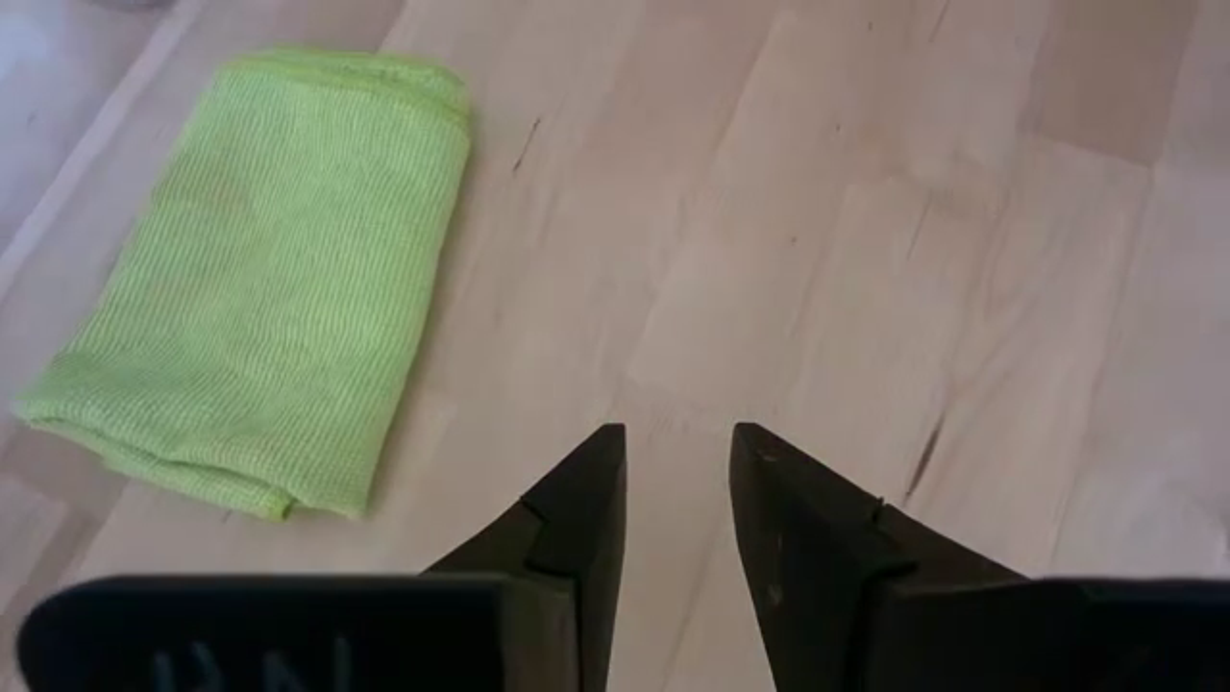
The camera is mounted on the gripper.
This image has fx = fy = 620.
need width of the green towel
approximately 4.2 inches
What is the length of the green towel at its widest or tallest, whichever is longer?
approximately 6.0 inches
please estimate depth for the green towel
approximately 7.6 inches
